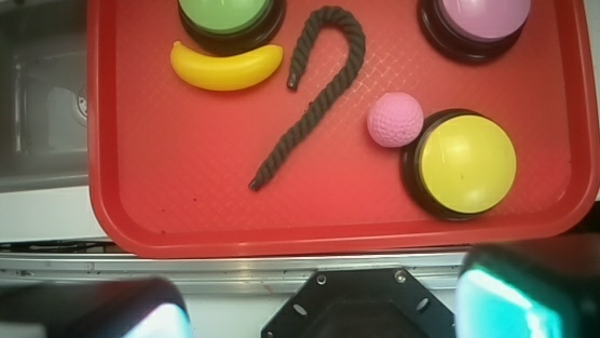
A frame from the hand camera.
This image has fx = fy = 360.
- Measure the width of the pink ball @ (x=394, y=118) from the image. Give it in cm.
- Just about 4.3 centimetres.
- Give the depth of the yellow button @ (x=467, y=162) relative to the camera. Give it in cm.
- 25.3 centimetres.
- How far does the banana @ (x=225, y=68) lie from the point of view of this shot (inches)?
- Around 10.3 inches.
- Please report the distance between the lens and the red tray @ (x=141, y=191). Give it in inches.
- 11.2 inches.
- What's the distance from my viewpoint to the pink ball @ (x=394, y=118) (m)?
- I'd say 0.254 metres.
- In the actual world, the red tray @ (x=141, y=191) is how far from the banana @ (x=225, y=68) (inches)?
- roughly 4.8 inches
